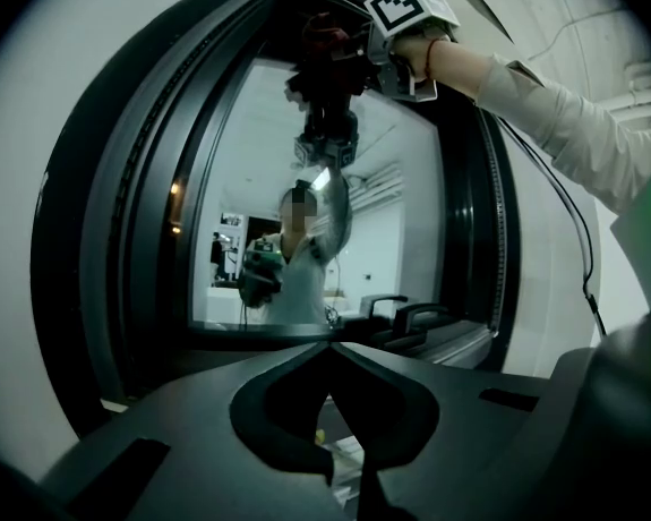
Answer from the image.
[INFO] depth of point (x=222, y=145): 27.9 centimeters
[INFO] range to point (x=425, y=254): 58.5 centimeters
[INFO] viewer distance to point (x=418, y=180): 62.7 centimeters
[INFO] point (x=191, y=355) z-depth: 14.5 centimeters
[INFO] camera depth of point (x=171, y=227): 16.3 centimeters
